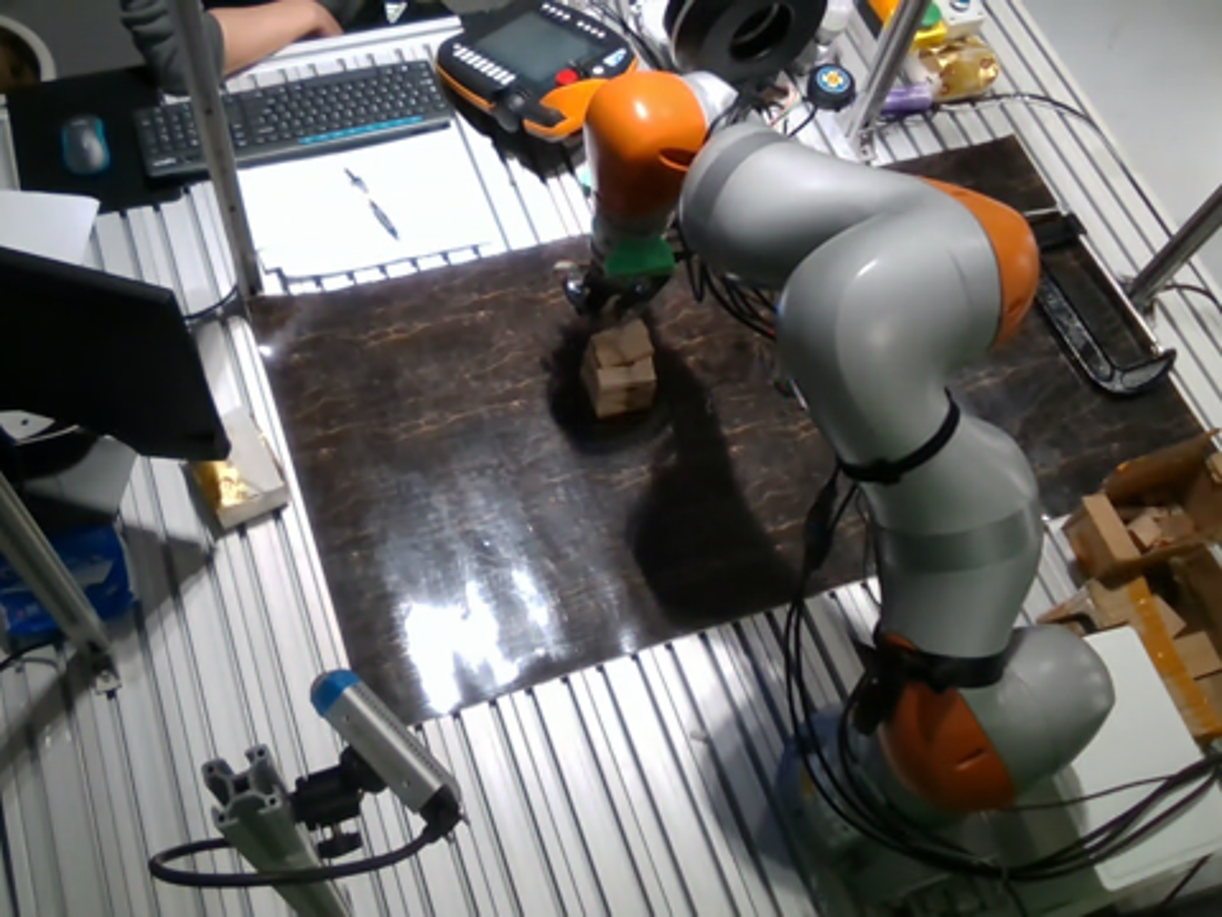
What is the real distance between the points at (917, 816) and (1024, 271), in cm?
45.9
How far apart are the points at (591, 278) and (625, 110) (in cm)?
32.6
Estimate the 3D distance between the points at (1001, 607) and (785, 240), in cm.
35.2
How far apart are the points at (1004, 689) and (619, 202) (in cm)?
61.2
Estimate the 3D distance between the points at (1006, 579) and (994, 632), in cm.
4.5
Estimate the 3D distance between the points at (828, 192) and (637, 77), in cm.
27.4
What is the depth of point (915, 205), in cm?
90.4
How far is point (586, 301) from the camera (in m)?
1.487
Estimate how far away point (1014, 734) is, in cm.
94.4
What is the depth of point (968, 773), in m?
0.947
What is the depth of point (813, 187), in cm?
97.5
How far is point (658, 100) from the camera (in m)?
1.129
